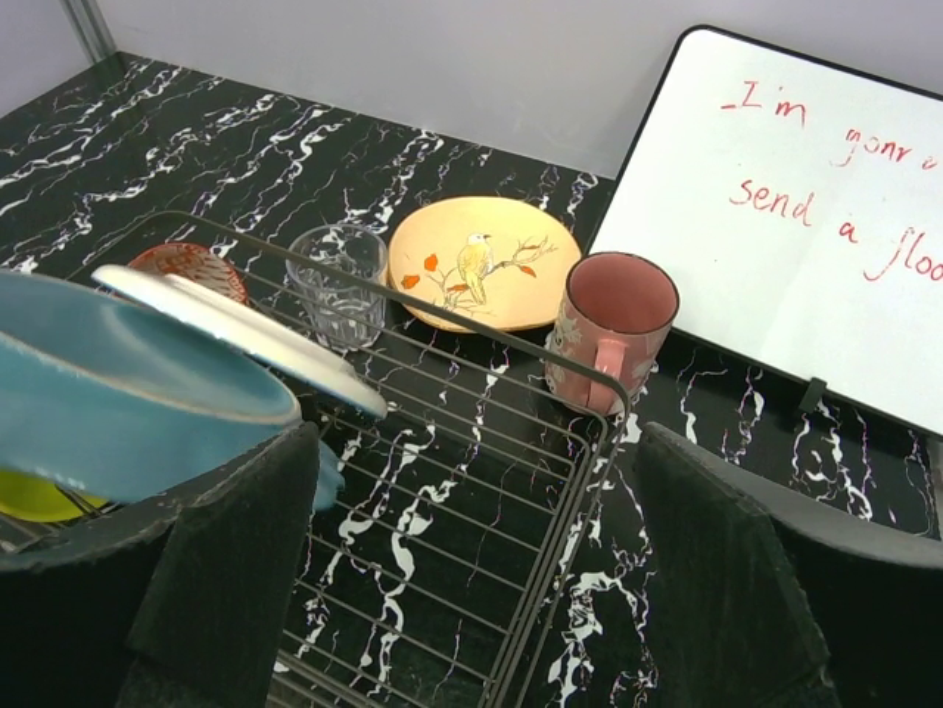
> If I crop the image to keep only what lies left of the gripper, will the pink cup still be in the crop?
no
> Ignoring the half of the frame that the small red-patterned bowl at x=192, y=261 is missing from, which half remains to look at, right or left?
left
